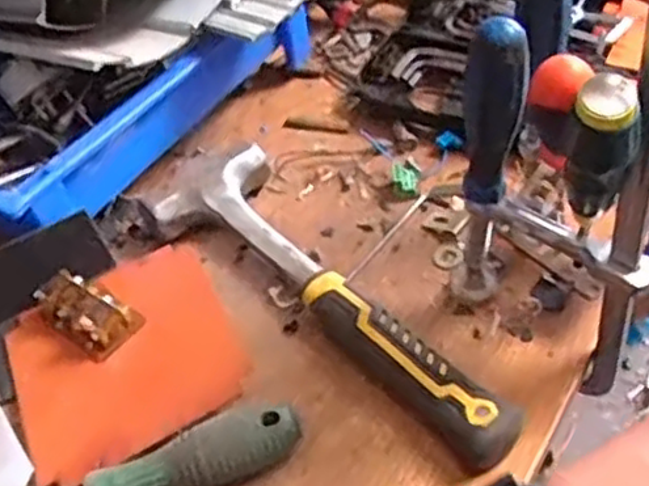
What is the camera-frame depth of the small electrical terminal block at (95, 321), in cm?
50.8
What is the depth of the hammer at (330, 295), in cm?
51.3
